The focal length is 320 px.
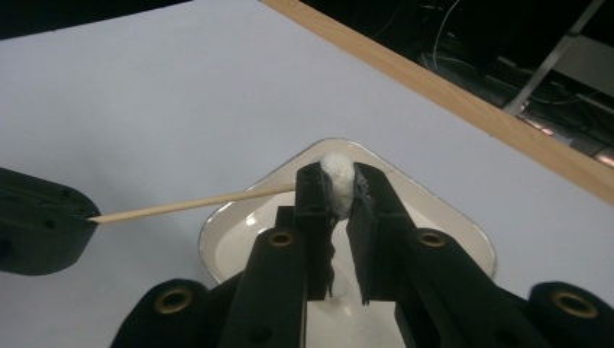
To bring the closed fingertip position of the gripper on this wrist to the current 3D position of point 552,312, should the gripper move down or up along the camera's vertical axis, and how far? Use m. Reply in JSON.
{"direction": "down", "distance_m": 0.018}

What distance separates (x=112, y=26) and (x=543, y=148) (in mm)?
506

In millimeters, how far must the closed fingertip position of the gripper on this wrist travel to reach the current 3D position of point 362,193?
24

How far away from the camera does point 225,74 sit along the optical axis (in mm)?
324

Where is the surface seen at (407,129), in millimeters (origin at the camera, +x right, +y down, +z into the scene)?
(98, -43, 305)

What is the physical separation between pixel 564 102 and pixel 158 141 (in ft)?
6.413

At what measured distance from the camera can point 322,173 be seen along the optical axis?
9.7 centimetres

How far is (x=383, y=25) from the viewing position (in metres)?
1.366

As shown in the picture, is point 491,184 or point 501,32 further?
point 501,32

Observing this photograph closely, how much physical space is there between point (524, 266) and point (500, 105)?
1581 millimetres

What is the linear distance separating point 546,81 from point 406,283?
204.8cm

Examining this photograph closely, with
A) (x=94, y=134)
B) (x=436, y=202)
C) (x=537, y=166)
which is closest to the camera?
(x=436, y=202)

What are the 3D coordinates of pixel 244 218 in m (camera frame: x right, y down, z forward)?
(-0.042, 0.030, 0.212)

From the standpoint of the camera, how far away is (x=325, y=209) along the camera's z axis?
0.080 meters

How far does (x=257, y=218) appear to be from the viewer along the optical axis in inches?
8.50

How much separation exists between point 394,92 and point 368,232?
0.299 m

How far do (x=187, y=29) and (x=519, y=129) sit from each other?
41.0 cm

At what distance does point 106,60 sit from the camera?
31.3 cm

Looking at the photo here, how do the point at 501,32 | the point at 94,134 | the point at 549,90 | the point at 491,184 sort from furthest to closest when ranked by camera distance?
the point at 549,90
the point at 501,32
the point at 491,184
the point at 94,134

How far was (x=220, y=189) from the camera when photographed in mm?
230

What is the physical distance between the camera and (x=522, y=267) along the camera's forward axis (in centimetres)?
22.1

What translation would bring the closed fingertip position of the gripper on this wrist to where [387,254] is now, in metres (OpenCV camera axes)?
(0.011, 0.013, -0.036)

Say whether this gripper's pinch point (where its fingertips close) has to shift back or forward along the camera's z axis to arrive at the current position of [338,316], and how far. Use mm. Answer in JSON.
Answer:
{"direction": "forward", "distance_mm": 68}

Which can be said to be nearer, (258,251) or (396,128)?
(258,251)

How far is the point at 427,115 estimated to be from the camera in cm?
32.6

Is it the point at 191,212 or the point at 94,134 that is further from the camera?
the point at 94,134

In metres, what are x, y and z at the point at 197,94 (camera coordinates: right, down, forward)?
(-0.103, -0.074, 0.297)
